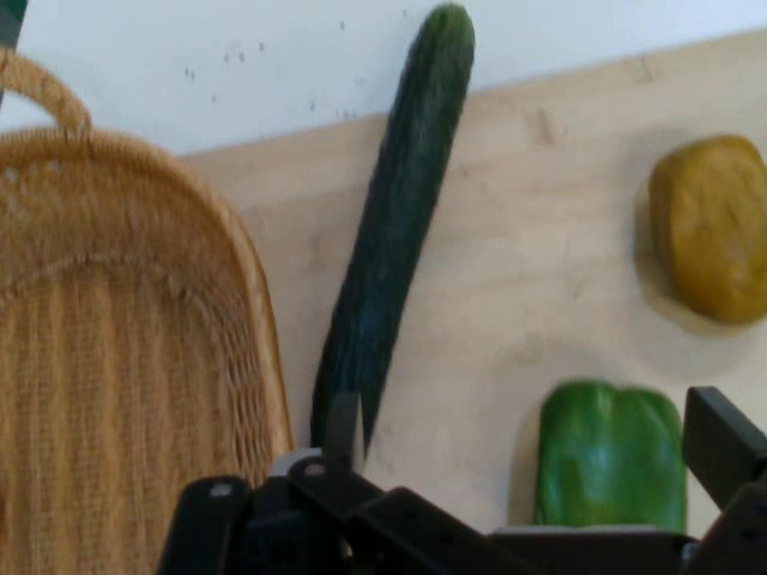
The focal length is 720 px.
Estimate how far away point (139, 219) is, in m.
0.420
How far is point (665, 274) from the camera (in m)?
0.392
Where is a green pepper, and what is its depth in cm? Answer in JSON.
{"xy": [609, 457], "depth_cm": 33.1}
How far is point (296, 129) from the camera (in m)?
0.478
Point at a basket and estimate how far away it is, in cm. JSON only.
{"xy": [120, 359], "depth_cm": 42.2}
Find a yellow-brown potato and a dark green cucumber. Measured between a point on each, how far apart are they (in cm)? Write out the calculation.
Yellow-brown potato: at (711, 228), depth ≈ 35.2 cm
Dark green cucumber: at (397, 240), depth ≈ 38.9 cm
Difference in the image plane ≈ 15.0 cm
Depth difference = 38.9 − 35.2 = 3.7 cm
Distance = √(difference in the image plane² + depth difference²) = √(15.0² + 3.7²) = 15.4 cm
